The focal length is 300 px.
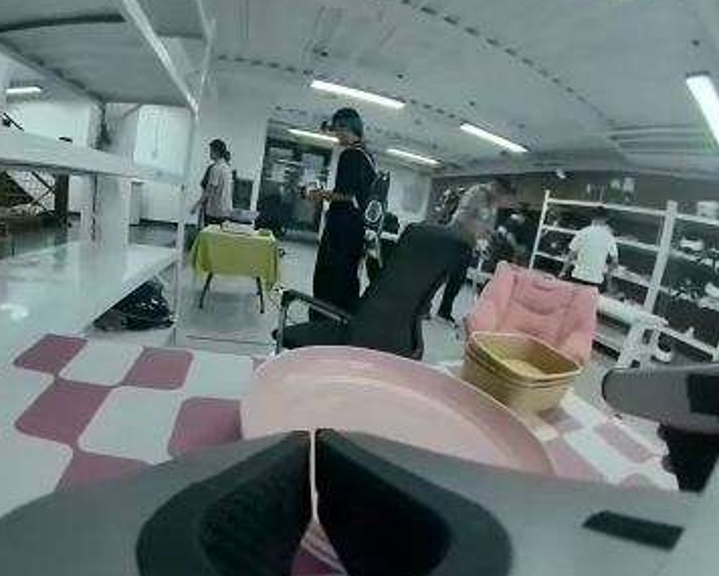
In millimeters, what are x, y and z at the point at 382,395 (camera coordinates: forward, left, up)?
(315, -26, -114)

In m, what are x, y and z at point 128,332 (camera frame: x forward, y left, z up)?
(1.268, 1.167, -0.232)

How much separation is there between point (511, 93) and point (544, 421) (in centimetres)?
427.7

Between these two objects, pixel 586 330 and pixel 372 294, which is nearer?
pixel 372 294

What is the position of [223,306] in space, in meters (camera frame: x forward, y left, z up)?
(2.414, 1.157, -0.157)

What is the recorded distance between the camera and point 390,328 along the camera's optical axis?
1148 millimetres

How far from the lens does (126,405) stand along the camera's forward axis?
21.4 centimetres

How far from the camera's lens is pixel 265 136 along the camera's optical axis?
4.644 meters

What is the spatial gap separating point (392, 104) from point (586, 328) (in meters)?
3.415

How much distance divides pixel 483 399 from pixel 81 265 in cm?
134.3

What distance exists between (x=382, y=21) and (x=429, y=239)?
258.7cm

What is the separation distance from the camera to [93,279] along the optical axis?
2.559 ft

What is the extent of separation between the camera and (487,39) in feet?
7.832

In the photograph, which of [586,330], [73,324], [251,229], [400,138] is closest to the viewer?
[73,324]

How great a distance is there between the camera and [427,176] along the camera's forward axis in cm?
572.5

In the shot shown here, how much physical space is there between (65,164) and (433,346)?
8.882 ft

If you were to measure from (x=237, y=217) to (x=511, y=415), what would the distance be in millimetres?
2676

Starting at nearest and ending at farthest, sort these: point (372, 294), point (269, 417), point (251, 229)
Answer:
point (269, 417)
point (372, 294)
point (251, 229)

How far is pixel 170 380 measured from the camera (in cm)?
26.8

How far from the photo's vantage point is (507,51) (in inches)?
98.23

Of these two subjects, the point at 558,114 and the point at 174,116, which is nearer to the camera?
the point at 558,114

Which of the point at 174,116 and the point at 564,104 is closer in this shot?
the point at 564,104

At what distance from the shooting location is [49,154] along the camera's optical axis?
0.344 meters
